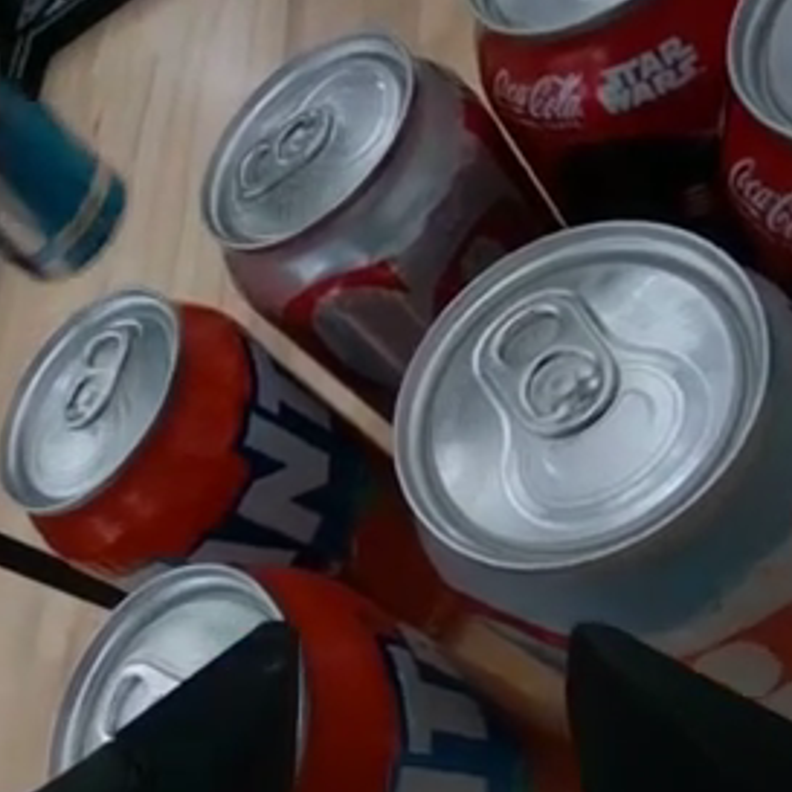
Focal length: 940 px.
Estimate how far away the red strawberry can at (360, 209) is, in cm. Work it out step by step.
Actual span ≈ 6.0 cm
Edge pixels: (265, 318), (466, 88)
Apparent span = sqrt((466 - 265)^2 + (318 - 88)^2) = 305 px
Depth = focal length * actual span / apparent span = 940 * 6.0 / 305 = 18.5 cm
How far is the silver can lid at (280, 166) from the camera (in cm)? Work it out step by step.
Actual span ≈ 5.2 cm
Edge pixels: (213, 234), (400, 47)
Apparent span = sqrt((400 - 213)^2 + (234 - 47)^2) = 264 px
Depth = focal length * actual span / apparent span = 940 * 5.2 / 264 = 18.5 cm
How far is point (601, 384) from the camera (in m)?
0.124
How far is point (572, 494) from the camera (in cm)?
12.2
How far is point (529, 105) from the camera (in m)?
0.172
